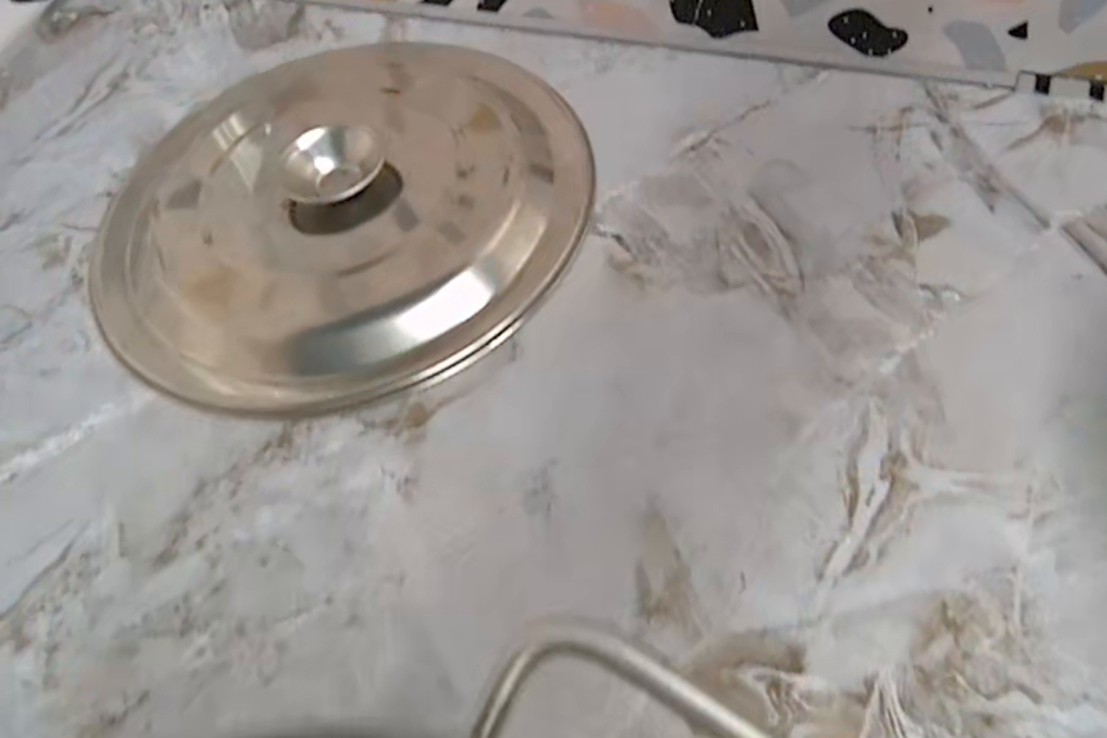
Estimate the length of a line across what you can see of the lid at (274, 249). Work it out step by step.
Real size ≈ 25.9 cm
Edge pixels: (95, 309), (588, 144)
Apparent size = √((588 − 95)² + (309 − 144)²) = 520 px
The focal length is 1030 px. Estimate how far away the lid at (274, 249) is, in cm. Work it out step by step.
Depth = focal length × real size ÷ apparent size = 1030 × 25.9 ÷ 520 = 51.3 cm
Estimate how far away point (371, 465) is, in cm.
45.4
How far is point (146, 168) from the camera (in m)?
0.563
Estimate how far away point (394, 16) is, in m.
0.634
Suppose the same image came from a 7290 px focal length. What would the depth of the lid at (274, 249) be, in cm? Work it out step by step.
Depth = focal length × real size ÷ apparent size = 7290 × 25.9 ÷ 520 = 363.1 cm
